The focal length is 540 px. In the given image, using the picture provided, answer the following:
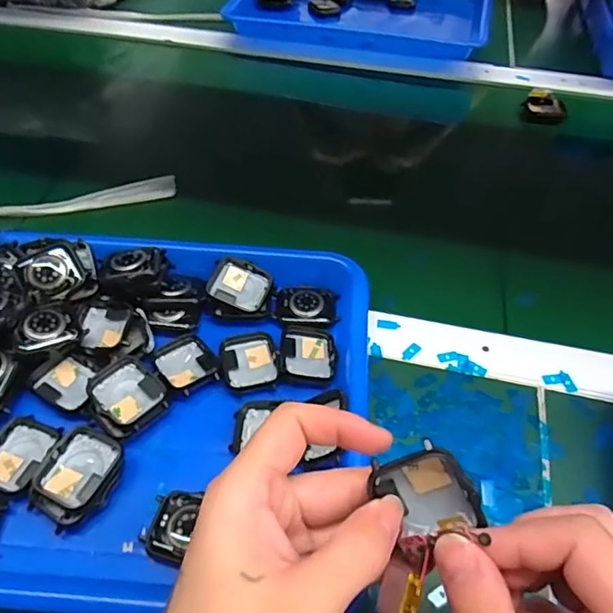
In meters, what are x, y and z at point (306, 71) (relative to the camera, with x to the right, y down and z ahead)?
(0.000, -0.314, 0.729)

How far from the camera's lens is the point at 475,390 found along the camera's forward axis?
0.37 meters

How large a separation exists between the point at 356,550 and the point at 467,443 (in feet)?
0.56

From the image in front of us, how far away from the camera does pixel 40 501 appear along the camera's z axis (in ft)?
1.00

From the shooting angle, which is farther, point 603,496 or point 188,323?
point 188,323

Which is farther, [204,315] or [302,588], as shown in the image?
[204,315]

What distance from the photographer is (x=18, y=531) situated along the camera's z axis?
0.992 ft

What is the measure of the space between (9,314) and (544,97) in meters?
0.58

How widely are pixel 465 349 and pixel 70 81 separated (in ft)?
2.38

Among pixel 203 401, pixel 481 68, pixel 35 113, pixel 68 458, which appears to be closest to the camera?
pixel 68 458

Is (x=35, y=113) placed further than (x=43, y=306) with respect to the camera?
Yes

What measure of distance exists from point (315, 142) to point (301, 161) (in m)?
0.05

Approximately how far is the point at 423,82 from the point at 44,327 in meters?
0.56

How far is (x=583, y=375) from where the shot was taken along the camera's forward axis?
14.88 inches

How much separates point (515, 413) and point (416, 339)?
8.2 centimetres

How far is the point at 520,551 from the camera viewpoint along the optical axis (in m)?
0.19

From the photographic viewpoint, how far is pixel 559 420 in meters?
0.36

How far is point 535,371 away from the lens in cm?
37.8

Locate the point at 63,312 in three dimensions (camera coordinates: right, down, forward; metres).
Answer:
(-0.164, 0.004, 0.369)

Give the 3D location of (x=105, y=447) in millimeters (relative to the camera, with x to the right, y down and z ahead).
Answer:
(-117, 83, 319)

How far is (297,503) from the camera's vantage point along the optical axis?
219 millimetres

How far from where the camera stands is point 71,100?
83.1 centimetres

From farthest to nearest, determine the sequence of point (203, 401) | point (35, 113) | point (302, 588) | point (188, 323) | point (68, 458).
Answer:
1. point (35, 113)
2. point (188, 323)
3. point (203, 401)
4. point (68, 458)
5. point (302, 588)
